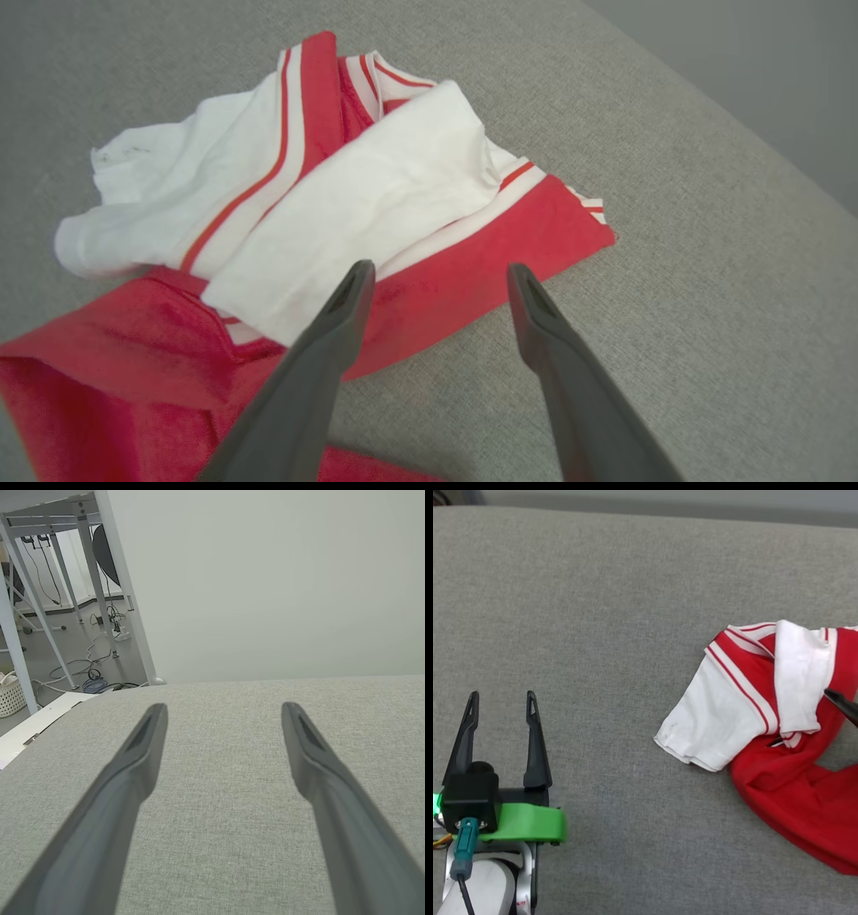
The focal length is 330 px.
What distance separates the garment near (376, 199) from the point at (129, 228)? ~10 centimeters
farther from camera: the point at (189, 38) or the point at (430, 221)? The point at (189, 38)
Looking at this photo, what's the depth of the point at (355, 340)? ~9 centimeters
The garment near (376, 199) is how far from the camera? ~13 centimeters
